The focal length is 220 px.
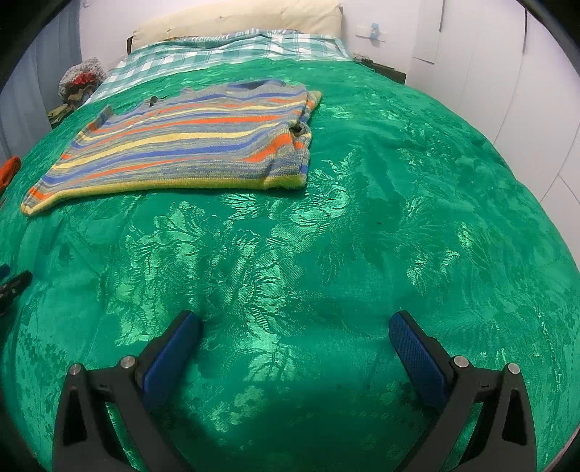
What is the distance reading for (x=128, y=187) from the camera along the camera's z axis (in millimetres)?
133

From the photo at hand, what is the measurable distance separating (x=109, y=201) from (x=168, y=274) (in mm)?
101

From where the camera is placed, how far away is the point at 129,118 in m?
0.26

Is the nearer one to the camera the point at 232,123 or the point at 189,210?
the point at 189,210

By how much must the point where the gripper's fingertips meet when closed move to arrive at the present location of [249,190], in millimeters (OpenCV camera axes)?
(-30, -71, 6)

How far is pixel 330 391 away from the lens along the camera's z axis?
75 mm

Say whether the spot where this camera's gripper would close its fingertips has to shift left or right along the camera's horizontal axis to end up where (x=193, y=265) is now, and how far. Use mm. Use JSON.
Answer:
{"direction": "left", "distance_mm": 53}

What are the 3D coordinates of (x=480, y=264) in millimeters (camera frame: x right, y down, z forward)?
(119, 12, 105)

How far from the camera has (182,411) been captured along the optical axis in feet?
0.21

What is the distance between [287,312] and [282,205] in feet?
0.21

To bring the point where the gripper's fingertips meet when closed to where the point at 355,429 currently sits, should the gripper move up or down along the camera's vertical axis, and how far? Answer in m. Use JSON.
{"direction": "down", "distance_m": 0.037}

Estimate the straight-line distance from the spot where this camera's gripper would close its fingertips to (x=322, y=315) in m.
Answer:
0.04

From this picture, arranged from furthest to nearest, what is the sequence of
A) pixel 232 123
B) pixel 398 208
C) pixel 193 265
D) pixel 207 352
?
pixel 232 123 → pixel 398 208 → pixel 193 265 → pixel 207 352

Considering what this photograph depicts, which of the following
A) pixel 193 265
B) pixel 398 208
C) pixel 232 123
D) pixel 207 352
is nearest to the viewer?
pixel 207 352

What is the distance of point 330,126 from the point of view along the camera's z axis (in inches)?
7.29

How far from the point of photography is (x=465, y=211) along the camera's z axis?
127 millimetres

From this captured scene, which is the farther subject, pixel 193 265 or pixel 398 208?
pixel 398 208

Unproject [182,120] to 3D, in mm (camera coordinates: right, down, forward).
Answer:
(-132, -146, 206)

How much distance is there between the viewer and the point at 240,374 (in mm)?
78

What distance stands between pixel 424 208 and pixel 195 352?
15.5 cm

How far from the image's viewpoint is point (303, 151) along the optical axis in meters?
0.15

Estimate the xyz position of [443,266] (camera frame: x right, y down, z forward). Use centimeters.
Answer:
(8.5, 1.2, 10.6)

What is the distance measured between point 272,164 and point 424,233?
0.10 metres

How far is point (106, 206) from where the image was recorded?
126 millimetres

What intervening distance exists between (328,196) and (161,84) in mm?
785

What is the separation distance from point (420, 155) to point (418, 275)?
120 mm
